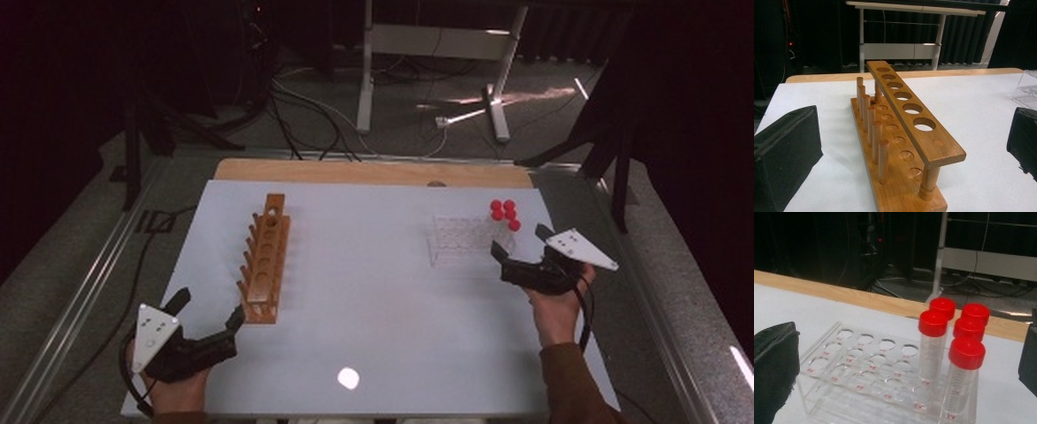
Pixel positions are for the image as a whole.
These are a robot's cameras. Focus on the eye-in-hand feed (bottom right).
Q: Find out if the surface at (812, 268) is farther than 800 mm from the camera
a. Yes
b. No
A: a
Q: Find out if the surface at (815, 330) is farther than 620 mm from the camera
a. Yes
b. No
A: b
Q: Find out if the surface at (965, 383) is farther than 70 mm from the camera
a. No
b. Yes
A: b
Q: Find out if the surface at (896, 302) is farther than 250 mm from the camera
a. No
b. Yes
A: b
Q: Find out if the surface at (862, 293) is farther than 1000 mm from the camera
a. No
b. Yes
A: a
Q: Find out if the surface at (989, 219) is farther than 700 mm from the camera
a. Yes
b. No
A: a
